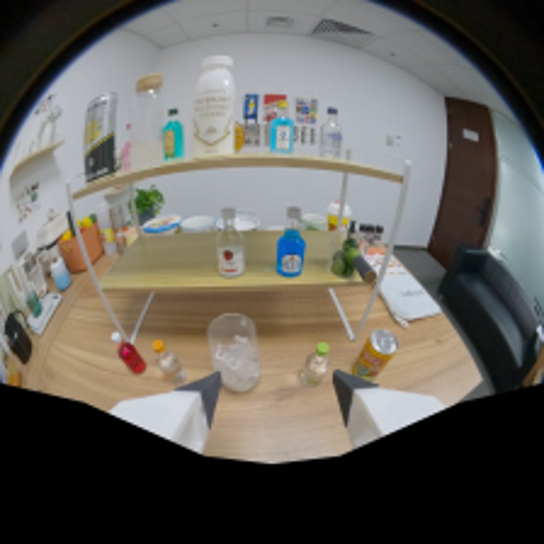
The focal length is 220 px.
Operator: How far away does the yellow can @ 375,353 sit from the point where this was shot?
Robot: 0.282m
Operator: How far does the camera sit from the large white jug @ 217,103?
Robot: 0.170m
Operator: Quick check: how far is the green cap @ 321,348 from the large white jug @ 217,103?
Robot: 0.339m
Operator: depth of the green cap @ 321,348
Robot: 0.279m
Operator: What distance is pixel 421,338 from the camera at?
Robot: 0.395m
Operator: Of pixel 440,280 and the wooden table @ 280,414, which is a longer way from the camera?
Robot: pixel 440,280
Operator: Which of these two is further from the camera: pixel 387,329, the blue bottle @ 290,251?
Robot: pixel 387,329
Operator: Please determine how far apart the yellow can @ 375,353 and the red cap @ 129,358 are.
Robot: 0.401m
